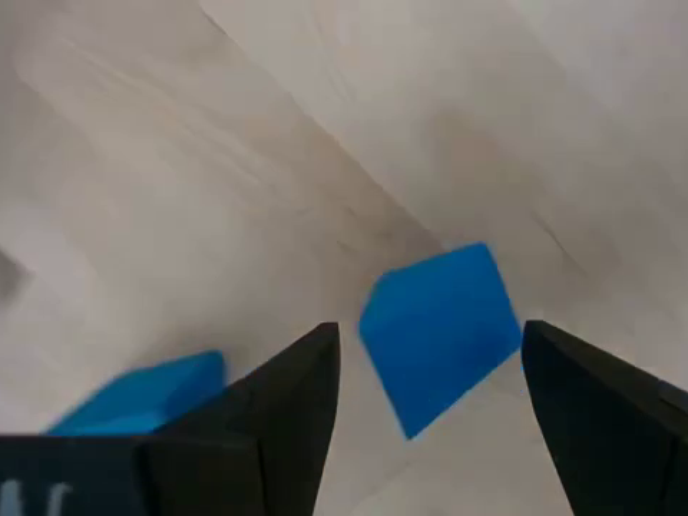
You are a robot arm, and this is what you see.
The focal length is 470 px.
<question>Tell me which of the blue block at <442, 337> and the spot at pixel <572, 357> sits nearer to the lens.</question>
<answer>the spot at pixel <572, 357></answer>
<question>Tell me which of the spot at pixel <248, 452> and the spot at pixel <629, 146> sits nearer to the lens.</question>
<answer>the spot at pixel <248, 452></answer>
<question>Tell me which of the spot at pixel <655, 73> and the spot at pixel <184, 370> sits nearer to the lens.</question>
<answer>the spot at pixel <655, 73></answer>
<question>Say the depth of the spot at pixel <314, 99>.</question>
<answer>109 millimeters</answer>
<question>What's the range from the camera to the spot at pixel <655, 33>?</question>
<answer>88 millimeters</answer>
